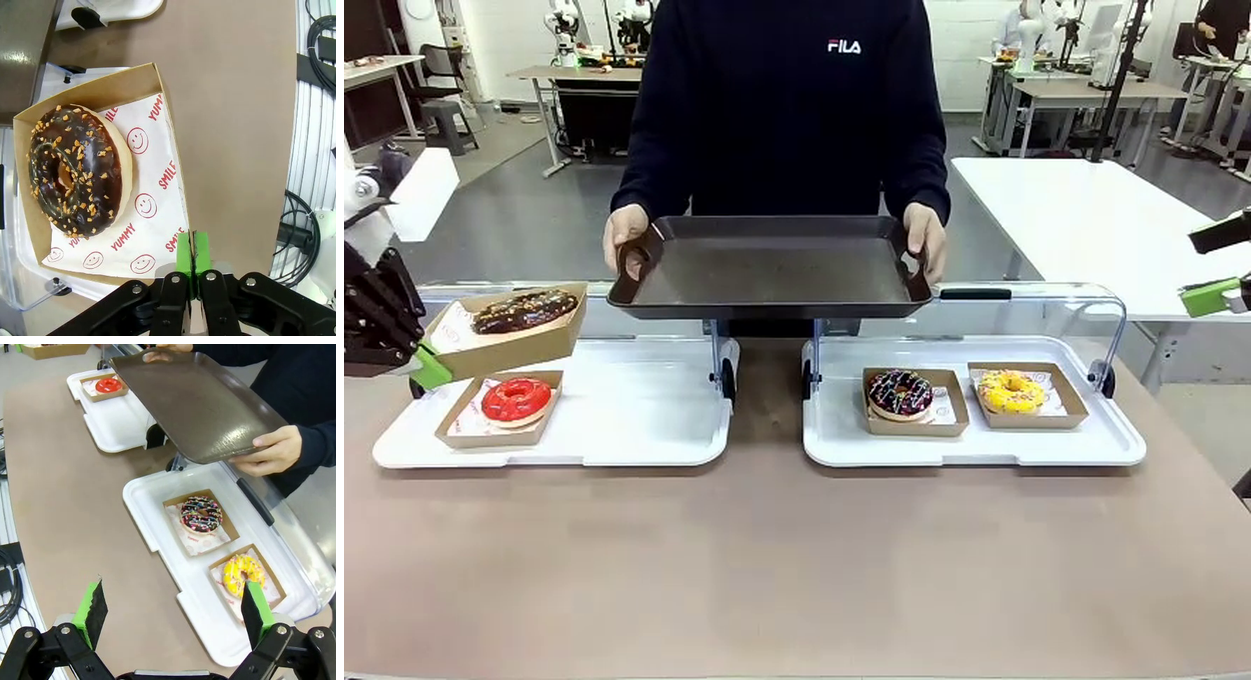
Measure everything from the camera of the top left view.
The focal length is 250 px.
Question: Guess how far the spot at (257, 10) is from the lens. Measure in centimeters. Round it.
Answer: Approximately 38 cm.

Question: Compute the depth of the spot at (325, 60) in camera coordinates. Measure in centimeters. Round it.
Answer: Close to 47 cm.

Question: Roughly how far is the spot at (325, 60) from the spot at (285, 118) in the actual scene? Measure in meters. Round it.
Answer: I get 0.26 m.

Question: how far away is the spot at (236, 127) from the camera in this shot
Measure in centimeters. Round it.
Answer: 40 cm or so.

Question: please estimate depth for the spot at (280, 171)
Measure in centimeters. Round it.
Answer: Somewhere near 39 cm.

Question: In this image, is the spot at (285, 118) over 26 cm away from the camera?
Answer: yes

